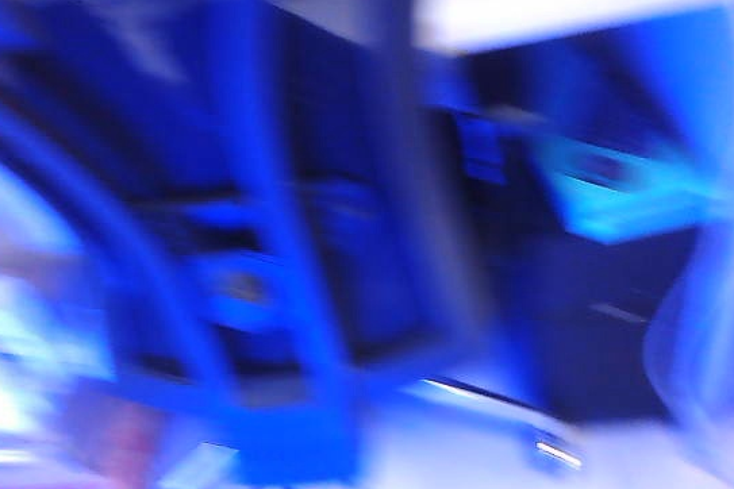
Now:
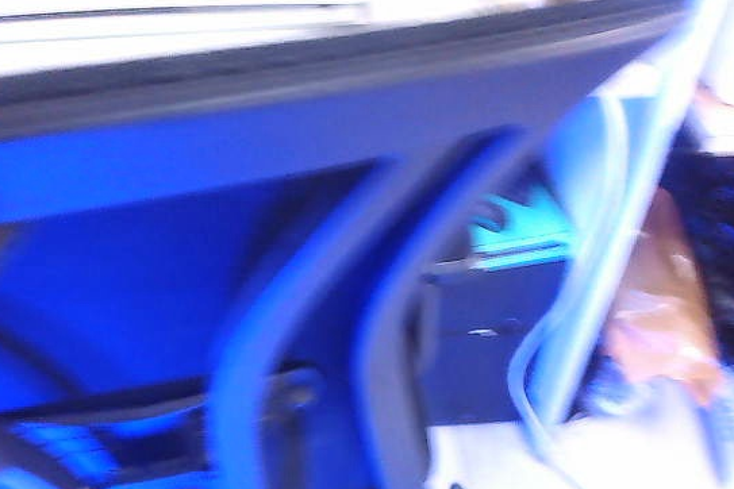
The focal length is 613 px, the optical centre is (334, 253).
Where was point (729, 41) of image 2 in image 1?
out of view
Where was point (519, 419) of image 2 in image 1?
[669, 416]
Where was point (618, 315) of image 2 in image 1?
out of view
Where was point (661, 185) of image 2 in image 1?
out of view
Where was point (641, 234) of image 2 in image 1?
out of view
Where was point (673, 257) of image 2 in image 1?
out of view
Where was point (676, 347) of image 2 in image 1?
out of view
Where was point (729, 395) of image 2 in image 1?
out of view
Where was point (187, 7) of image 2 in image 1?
out of view
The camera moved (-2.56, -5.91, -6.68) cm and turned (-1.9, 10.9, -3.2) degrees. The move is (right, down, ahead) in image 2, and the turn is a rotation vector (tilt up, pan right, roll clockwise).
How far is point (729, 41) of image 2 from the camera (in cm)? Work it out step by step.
Match in image 1: out of view, so can't triangulate
Depth by eye ≈ 62.5 cm
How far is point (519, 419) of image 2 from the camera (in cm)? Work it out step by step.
Match in image 1: (669, 416)
Lens distortion: small
With the camera's turn undone = (669, 416) rotated by (1.9, -10.9, 3.2) degrees = (520, 396)
Parallax in y = 396 - 419 = -23 px
Pixels from centre = 396 - 253 = 143 px
Depth = (focal length × move down - pixels from centre × move ahead) / parallax = (613 × (-5.91) - 143 × (-6.68)) / (-23) = (-3622.83 - (-955.24)) / (-23) = -2667.59 / (-23) = 116.0 cm
